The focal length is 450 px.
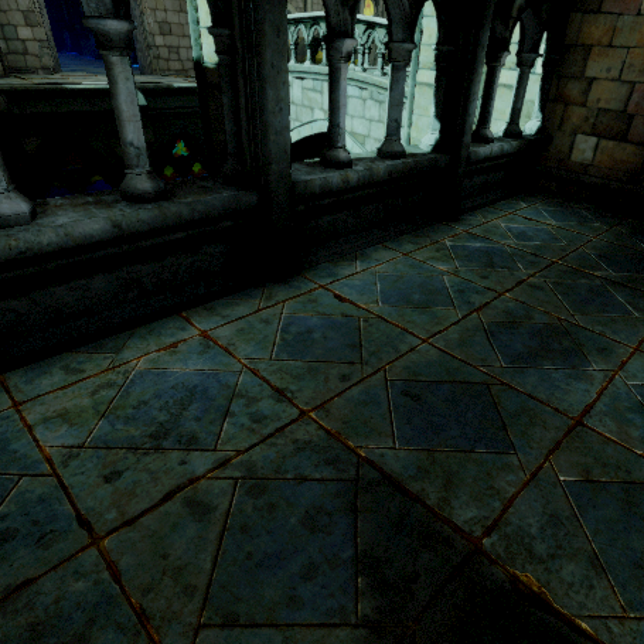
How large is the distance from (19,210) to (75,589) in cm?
251

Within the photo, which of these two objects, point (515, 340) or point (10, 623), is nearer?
point (10, 623)

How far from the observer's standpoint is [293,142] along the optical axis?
14.3 meters

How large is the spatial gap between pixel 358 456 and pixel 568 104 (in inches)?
319

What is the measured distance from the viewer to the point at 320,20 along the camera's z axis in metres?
12.0

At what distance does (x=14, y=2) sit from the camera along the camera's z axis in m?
13.2

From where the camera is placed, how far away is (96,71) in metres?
15.8

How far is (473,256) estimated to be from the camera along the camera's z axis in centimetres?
556

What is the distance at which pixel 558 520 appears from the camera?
7.89 ft

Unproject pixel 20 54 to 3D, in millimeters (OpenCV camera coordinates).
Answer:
(-8266, -7436, 13706)

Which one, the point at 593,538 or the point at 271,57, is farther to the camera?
the point at 271,57

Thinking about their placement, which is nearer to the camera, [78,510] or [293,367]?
[78,510]

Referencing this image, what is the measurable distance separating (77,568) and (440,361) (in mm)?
2700

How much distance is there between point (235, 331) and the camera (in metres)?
4.05

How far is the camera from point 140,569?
2.26 meters

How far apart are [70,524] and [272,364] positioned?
1.64 meters

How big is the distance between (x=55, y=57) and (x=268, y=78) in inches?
549

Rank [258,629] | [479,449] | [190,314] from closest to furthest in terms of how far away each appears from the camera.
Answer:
[258,629]
[479,449]
[190,314]

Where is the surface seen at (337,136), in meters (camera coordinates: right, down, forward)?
(0.20, -2.06, 5.07)

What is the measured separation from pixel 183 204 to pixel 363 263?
215 centimetres

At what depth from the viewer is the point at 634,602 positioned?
6.62ft

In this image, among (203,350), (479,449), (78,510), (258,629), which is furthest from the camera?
(203,350)

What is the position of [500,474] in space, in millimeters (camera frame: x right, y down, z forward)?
(1110, 945, 2680)
